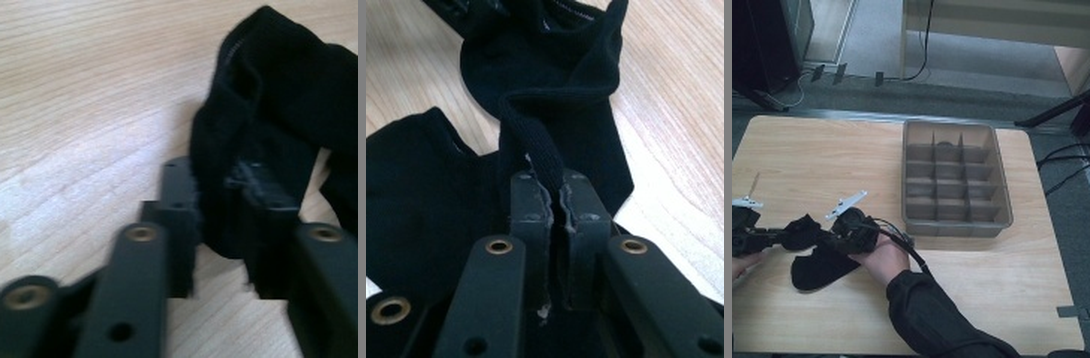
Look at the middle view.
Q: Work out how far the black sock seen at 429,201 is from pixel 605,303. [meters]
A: about 0.102 meters
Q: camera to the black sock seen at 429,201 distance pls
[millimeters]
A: about 148 millimeters
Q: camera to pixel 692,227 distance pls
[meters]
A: about 0.138 meters
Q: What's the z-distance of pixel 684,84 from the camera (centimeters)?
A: about 16.4 centimeters
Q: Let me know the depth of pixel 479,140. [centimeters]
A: about 16.3 centimeters
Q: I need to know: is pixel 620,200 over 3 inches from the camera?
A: yes
